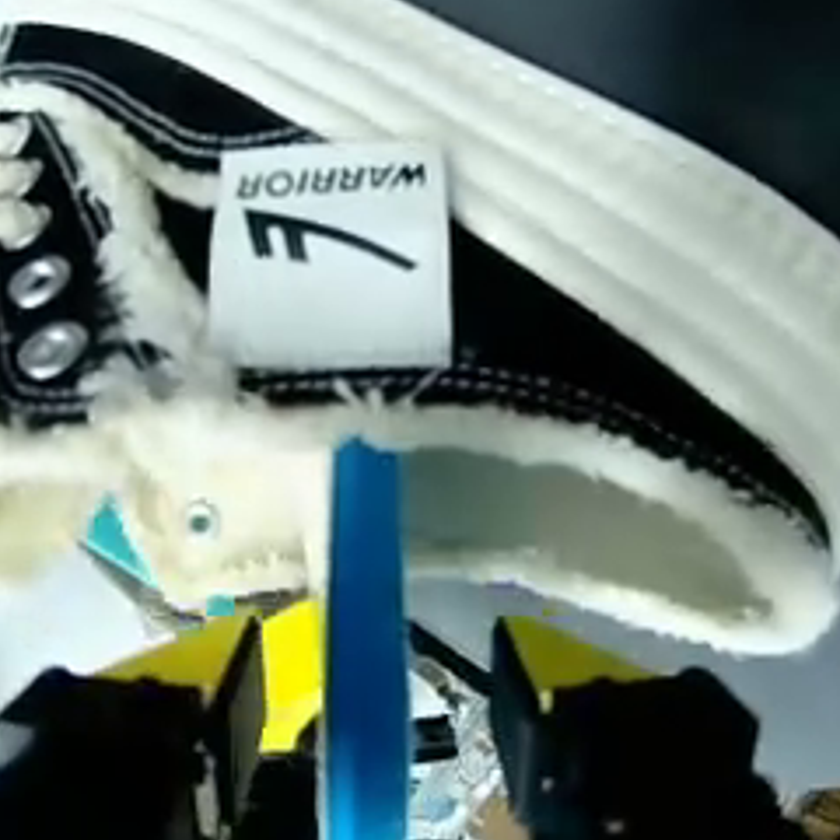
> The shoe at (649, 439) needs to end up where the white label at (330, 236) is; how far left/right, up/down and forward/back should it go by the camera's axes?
Left: 1.6 inches, then up: 1.1 inches, then forward: 0.6 inches
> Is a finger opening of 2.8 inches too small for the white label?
Nope
